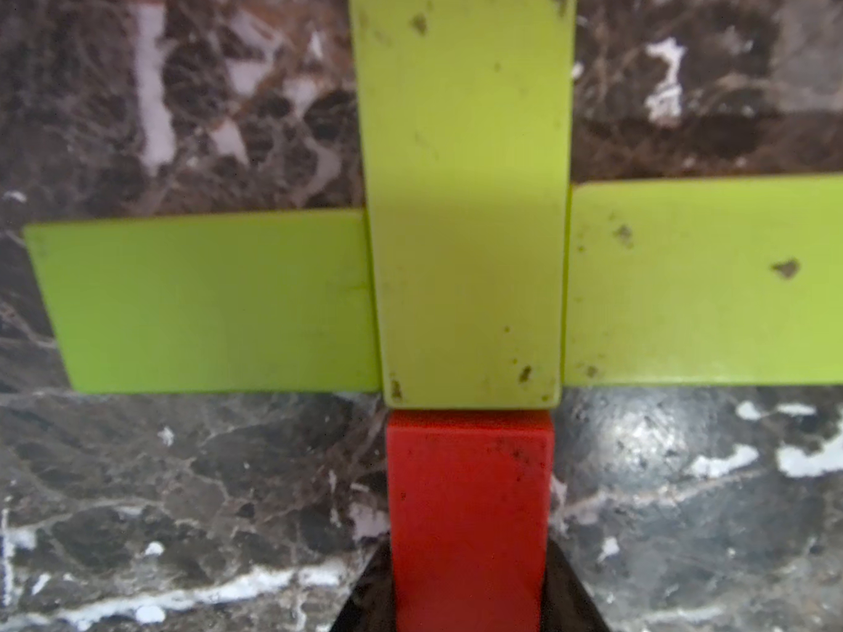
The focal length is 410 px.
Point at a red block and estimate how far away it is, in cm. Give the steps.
Location: (468, 460)
Opposite edges: (392, 554), (545, 555)
Span in pixels = sqrt((545 - 392)^2 + (555 - 554)^2) = 153 px
Actual span ≈ 2.8 cm
Depth = focal length * actual span / span in pixels = 410 * 2.8 / 153 = 7.5 cm
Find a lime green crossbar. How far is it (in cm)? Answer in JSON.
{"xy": [817, 278], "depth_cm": 6.1}
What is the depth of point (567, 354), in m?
0.07
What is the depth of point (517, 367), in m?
0.07
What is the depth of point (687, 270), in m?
0.06
